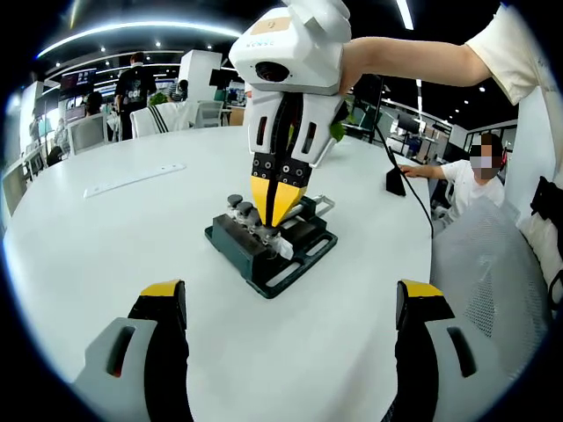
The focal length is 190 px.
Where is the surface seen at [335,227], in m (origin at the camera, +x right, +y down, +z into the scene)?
(0.086, 0.040, 0.327)

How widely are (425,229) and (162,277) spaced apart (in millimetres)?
537

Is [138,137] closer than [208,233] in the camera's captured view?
No

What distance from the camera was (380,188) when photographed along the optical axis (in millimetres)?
569

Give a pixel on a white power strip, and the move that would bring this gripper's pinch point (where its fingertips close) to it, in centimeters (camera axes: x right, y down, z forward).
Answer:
(134, 179), offset (-39.2, -12.2, 23.6)

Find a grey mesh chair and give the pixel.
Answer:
(479,255)

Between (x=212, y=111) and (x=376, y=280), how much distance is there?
372.2 centimetres

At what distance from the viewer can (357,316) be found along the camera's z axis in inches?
6.78

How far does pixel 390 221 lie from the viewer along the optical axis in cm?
38.1

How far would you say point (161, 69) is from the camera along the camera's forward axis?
3811mm

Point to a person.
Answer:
(136, 83)

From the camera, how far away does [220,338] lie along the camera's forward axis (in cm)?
13.2

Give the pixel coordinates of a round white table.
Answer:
[88, 237]

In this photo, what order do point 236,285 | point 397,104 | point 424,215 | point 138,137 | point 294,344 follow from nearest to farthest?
point 294,344 → point 236,285 → point 424,215 → point 138,137 → point 397,104

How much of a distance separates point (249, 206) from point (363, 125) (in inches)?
90.87

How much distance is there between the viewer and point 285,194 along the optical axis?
0.569 feet

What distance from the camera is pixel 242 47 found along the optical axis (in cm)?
8.3

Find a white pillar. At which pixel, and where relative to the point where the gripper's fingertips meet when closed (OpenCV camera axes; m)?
(201, 75), offset (-2.408, -3.656, 3.734)

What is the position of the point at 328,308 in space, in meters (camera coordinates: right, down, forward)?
(0.045, 0.115, 0.182)

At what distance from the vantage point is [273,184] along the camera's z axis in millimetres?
180

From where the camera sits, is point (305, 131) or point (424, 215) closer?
point (305, 131)

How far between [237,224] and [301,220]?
0.340 feet
